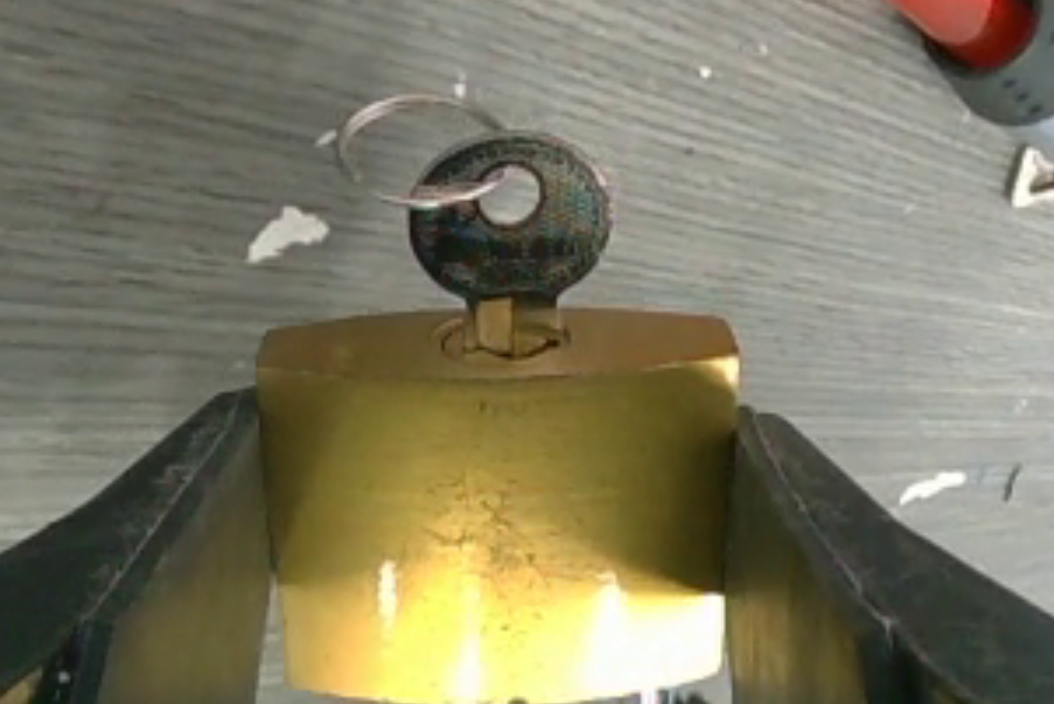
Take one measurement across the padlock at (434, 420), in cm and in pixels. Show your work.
True size ≈ 4.6 cm
Opposite edges: (264, 420), (733, 420)
Size in the image = 733 − 264 = 469 px
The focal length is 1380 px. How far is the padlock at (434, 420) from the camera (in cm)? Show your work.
Distance = focal length × true size ÷ size in the image = 1380 × 4.6 ÷ 469 = 13.5 cm
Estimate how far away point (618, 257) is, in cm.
20.6
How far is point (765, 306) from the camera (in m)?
0.242
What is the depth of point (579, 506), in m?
0.131
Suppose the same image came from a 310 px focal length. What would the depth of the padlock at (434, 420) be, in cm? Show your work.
Distance = focal length × true size ÷ size in the image = 310 × 4.6 ÷ 469 = 3.0 cm
